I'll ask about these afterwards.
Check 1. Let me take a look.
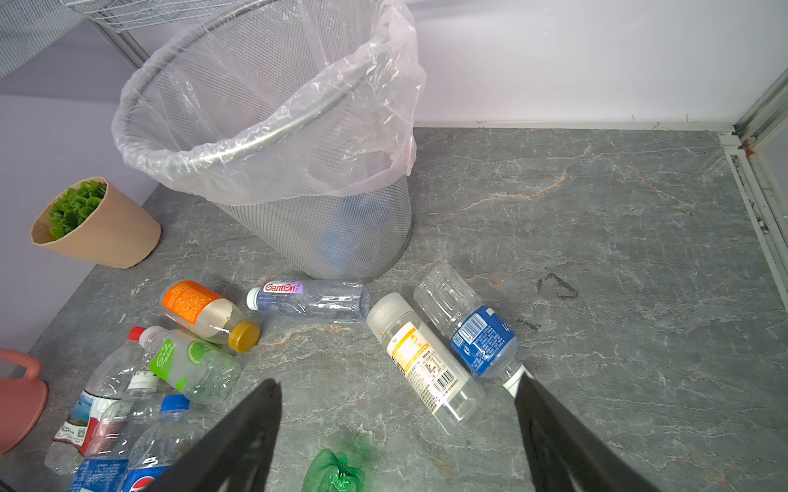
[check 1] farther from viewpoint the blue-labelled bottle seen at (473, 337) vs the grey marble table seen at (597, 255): grey marble table
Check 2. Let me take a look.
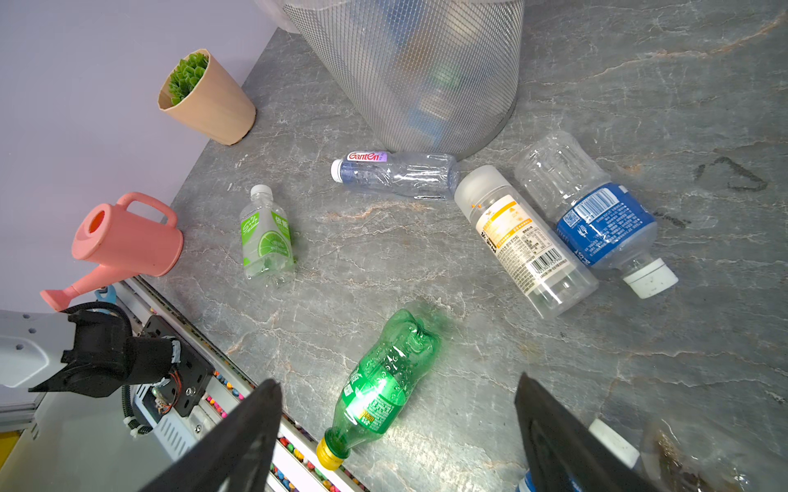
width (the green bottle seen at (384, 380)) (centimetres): 5.9
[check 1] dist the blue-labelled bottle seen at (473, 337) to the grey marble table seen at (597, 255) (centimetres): 22.1
